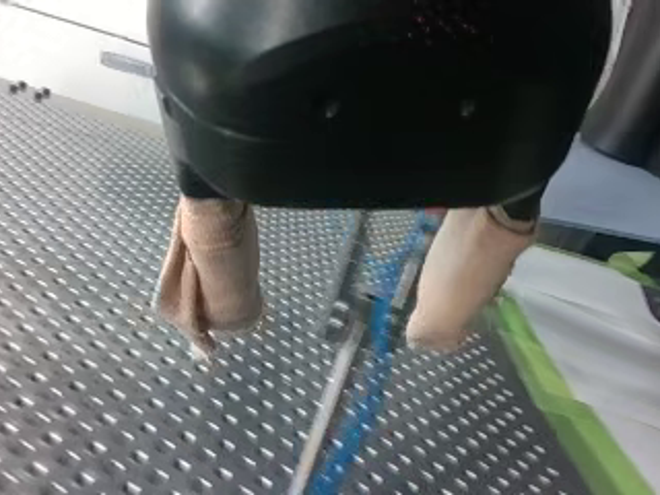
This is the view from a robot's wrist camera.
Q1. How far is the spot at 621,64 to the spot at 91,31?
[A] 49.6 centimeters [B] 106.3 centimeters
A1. [B] 106.3 centimeters

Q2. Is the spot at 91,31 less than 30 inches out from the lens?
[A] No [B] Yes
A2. [A] No

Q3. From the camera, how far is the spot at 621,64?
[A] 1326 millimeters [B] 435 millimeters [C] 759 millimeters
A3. [A] 1326 millimeters

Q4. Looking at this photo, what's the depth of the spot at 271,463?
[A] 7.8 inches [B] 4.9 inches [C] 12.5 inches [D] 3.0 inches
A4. [C] 12.5 inches

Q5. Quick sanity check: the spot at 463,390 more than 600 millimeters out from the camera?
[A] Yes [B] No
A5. [B] No

